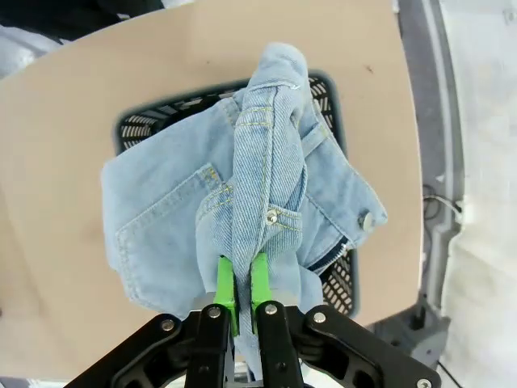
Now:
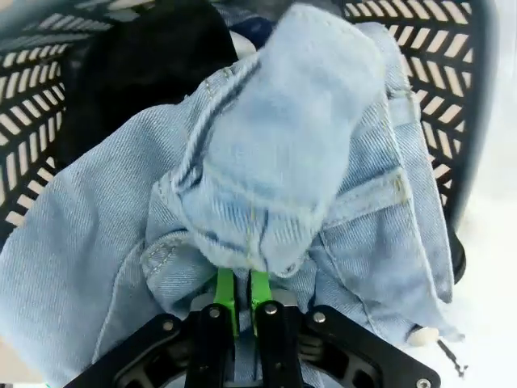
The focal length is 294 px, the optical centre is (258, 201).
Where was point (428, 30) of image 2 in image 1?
[318, 100]
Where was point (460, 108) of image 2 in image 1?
[332, 133]
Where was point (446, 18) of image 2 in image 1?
[320, 93]
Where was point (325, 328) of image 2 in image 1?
on the gripper
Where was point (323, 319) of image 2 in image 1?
on the gripper
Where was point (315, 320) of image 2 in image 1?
on the gripper
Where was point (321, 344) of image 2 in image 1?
on the gripper
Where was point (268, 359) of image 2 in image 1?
on the gripper
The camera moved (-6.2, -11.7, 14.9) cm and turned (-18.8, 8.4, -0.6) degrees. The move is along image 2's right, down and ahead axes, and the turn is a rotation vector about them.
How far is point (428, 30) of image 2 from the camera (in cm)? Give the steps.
Same point in image 1: (318, 100)
Lens distortion: too large to triangulate
Depth ≈ 11.5 cm
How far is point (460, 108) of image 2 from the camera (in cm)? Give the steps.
Same point in image 1: (332, 133)
Lens distortion: too large to triangulate
Depth ≈ 11.6 cm
